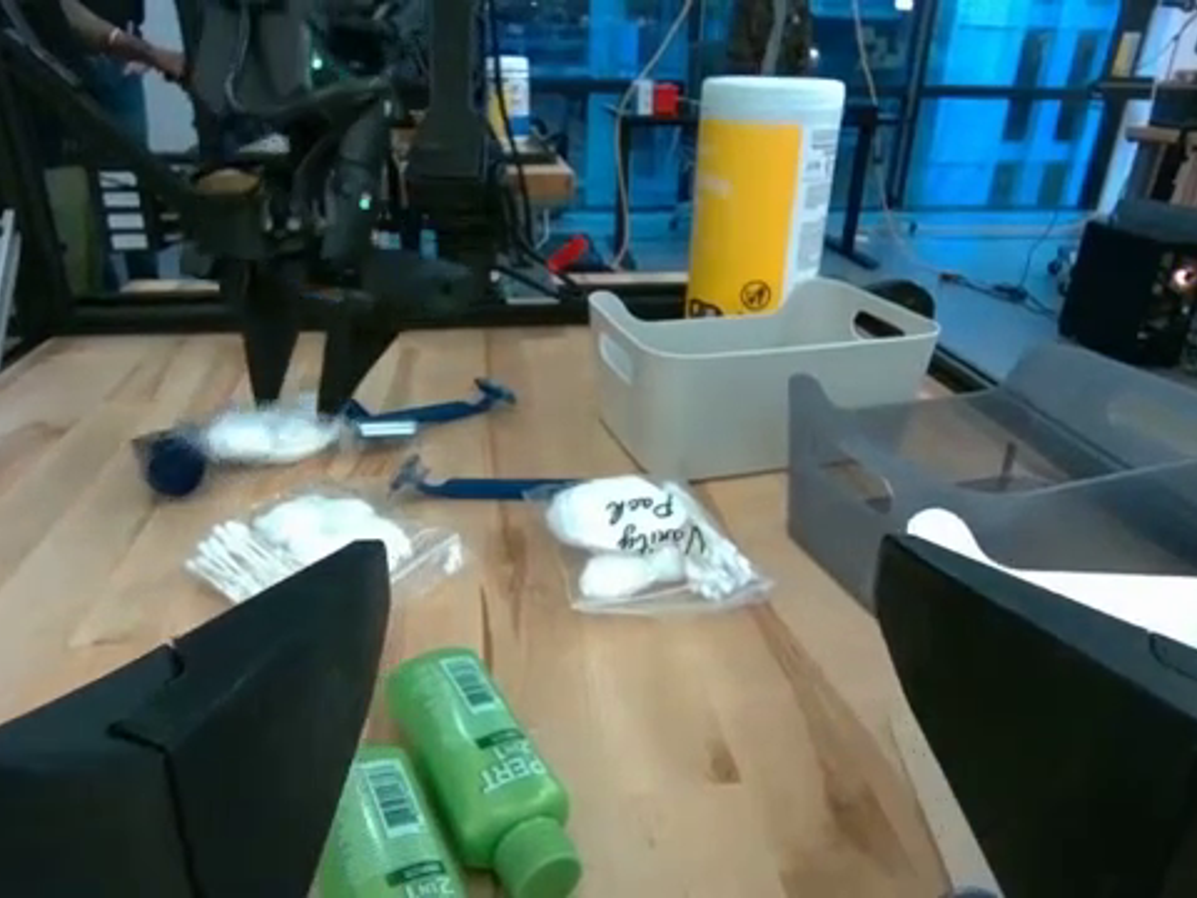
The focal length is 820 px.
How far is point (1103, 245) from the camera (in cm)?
335.9
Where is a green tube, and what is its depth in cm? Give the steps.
Location: (487, 772)
Endpoints: (439, 802), (538, 754)
Size in the image = √((538 − 439)² + (802 − 754)²) = 110 px
Physical size ≈ 3.4 cm
Distance from the camera = focal length × physical size ÷ size in the image = 820 × 3.4 ÷ 110 = 25.3 cm
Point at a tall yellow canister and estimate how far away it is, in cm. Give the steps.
Location: (769, 115)
Endpoints: (694, 192), (828, 202)
Size in the image = √((828 − 694)² + (202 − 192)²) = 134 px
Physical size ≈ 10.3 cm
Distance from the camera = focal length × physical size ÷ size in the image = 820 × 10.3 ÷ 134 = 63.0 cm
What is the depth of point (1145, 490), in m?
0.325
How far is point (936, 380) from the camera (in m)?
0.641
